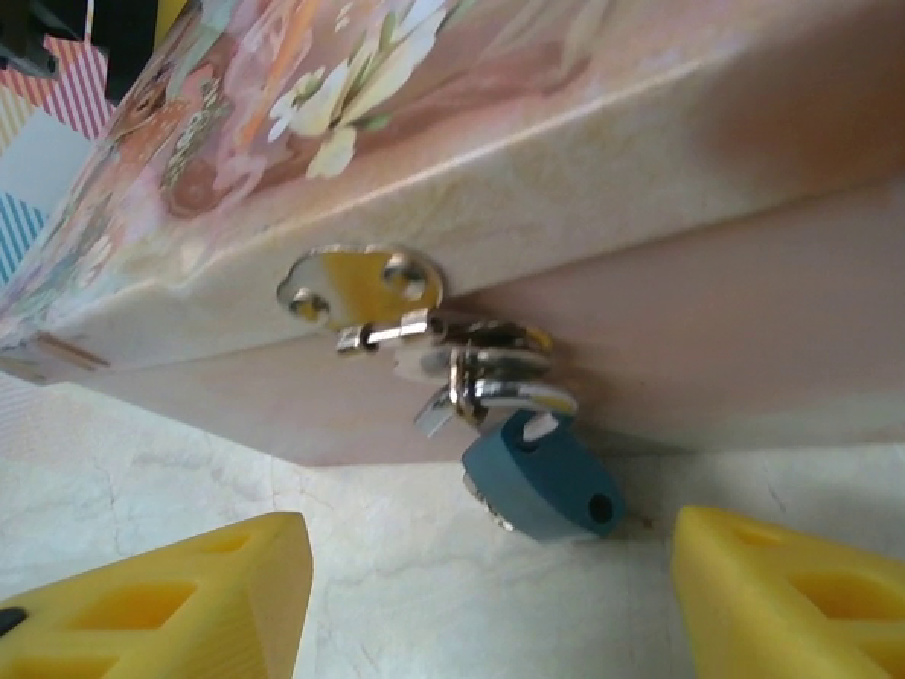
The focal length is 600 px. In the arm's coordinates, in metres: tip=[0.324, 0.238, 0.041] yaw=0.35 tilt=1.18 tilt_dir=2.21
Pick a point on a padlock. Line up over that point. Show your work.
Padlock: pixel (541, 484)
Going straight down, the gripper lands at: (586, 580)
Gap right in the image ≈ 0.009 m (measured parallel to the ground, though from here the point appears left of the landing spot)
Gap up in the image ≈ 0.007 m
Image right, in the arm's axes = (cos(yaw), sin(yaw)) = (cos(0.35), sin(0.35)) = (0.939, 0.343)
Image up, in the arm's axes = (-sin(yaw), cos(yaw)) = (-0.343, 0.939)
Move = gap right × image right + gap up × image up = 0.009 × (0.939, 0.343) + 0.007 × (-0.343, 0.939) = (0.006, 0.010) m
Goal = tip + move = (0.324, 0.238) + (0.006, 0.010) = (0.330, 0.248) m
Distance to move = √(0.006² + 0.010²) = 0.012 m
Already lined up (within 0.02 m)? 0.012 < 0.02, so yes
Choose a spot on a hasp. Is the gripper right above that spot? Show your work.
Hasp: pixel (363, 286)
Going straight down, the gripper lands at: (586, 580)
Gap right in the image ≈ 0.011 m (measured parallel to the ground, though from here the point appears left of the landing spot)
Gap up in the image ≈ 0.018 m
Image right, in the arm's axes = (cos(yaw), sin(yaw)) = (cos(0.35), sin(0.35)) = (0.939, 0.343)
Image up, in the arm's axes = (-sin(yaw), cos(yaw)) = (-0.343, 0.939)
Move = gap right × image right + gap up × image up = 0.011 × (0.939, 0.343) + 0.018 × (-0.343, 0.939) = (0.004, 0.021) m
Goal = tip + move = (0.324, 0.238) + (0.004, 0.021) = (0.328, 0.259) m
Distance to move = √(0.004² + 0.021²) = 0.021 m
Lined up (within 0.02 m)? 0.021 ≥ 0.02, so no
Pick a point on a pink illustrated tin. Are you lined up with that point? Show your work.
Pink illustrated tin: pixel (579, 131)
Going straight down, the gripper lands at: (586, 580)
Gap right in the image ≈ 0.043 m
Gap up in the image ≈ 0.013 m
Image right, in the arm's axes = (cos(yaw), sin(yaw)) = (cos(0.35), sin(0.35)) = (0.939, 0.343)
Image up, in the arm's axes = (-sin(yaw), cos(yaw)) = (-0.343, 0.939)
Move = gap right × image right + gap up × image up = 0.043 × (0.939, 0.343) + 0.013 × (-0.343, 0.939) = (0.036, 0.027) m
Goal = tip + move = (0.324, 0.238) + (0.036, 0.027) = (0.360, 0.265) m
Distance to move = √(0.036² + 0.027²) = 0.045 m
Lined up (within 0.02 m)? 0.045 ≥ 0.02, so no
